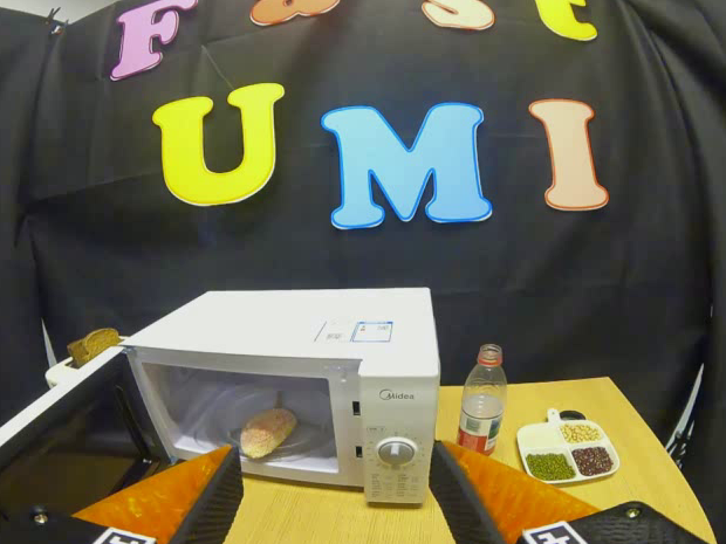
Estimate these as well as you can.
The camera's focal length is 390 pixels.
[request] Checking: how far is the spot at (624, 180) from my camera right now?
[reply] around 68.6 cm
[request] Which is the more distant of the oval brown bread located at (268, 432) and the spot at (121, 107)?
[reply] the spot at (121, 107)
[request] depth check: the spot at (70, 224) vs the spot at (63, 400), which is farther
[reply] the spot at (70, 224)
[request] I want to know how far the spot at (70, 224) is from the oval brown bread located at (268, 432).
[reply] around 82.0 cm
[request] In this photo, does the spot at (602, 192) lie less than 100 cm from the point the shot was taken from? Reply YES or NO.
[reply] YES
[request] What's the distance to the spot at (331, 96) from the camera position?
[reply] around 74.0 cm
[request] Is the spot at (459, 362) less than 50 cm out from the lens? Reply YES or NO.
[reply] NO
